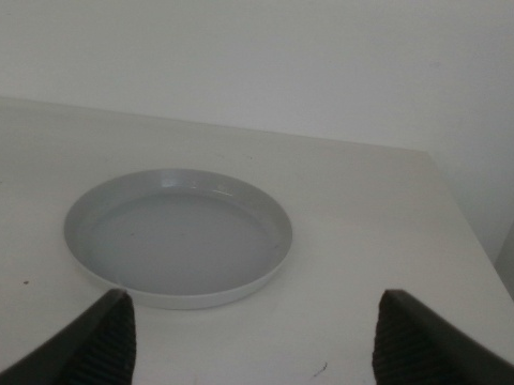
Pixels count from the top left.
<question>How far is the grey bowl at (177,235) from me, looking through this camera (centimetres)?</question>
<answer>Around 41.5 cm</answer>
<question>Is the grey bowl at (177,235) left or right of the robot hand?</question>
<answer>Left</answer>
